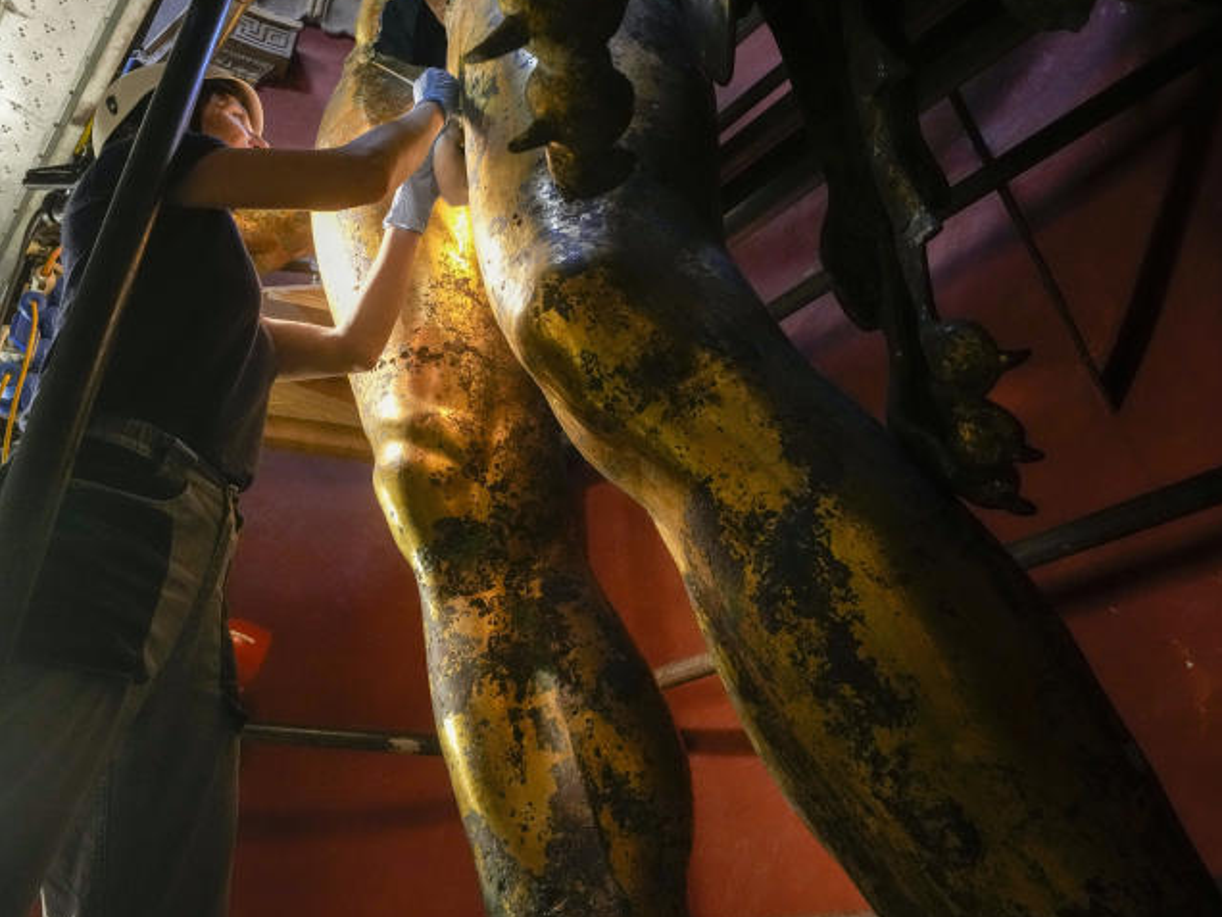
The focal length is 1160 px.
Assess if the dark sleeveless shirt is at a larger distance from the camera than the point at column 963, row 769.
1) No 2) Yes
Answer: 2
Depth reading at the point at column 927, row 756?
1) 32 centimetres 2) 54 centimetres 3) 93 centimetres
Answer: 3
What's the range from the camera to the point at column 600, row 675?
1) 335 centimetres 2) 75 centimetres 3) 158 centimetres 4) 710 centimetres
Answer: 3
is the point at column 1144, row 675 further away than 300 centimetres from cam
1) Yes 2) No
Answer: 2
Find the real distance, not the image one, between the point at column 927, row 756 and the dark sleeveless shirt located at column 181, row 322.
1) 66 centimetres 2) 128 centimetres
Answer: 2
